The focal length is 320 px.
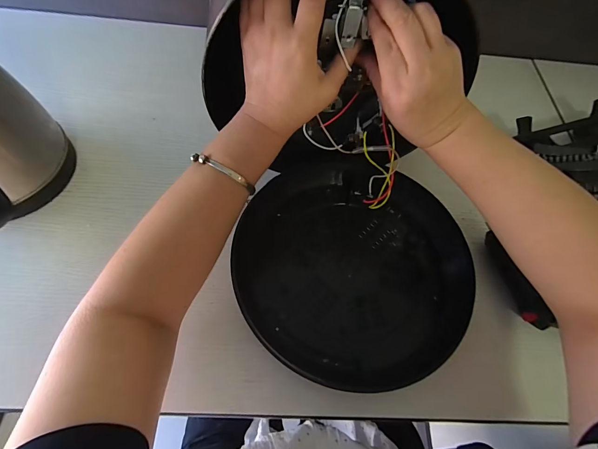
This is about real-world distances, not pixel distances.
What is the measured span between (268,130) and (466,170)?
0.179 metres

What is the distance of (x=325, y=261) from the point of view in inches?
14.70

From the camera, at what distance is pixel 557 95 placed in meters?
0.582

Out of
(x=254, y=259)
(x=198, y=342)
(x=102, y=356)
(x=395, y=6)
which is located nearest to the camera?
(x=102, y=356)

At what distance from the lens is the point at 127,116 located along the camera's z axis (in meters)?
0.468

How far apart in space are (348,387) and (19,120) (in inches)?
16.82

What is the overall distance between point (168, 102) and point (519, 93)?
60.4cm

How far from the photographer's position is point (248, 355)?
1.094ft

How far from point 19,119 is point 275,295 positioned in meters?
0.329

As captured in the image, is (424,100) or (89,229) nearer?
(424,100)

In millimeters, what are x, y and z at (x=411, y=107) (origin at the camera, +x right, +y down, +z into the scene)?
(92, -95, 260)

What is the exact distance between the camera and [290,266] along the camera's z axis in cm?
36.4

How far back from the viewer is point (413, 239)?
0.393 m

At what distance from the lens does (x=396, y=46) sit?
249mm

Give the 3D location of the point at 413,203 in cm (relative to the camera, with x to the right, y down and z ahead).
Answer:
(14.5, -2.7, 40.2)

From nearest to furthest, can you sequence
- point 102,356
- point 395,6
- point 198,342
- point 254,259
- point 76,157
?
point 102,356 < point 395,6 < point 198,342 < point 254,259 < point 76,157

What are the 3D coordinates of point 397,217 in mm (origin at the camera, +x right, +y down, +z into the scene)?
(127, -9, 410)

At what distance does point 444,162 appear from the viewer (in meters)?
0.294

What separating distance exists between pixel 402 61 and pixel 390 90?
0.072ft

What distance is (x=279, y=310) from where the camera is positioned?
338 mm

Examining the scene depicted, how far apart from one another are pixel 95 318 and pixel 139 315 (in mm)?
28

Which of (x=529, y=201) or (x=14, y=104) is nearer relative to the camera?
(x=529, y=201)

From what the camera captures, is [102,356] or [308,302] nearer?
[102,356]
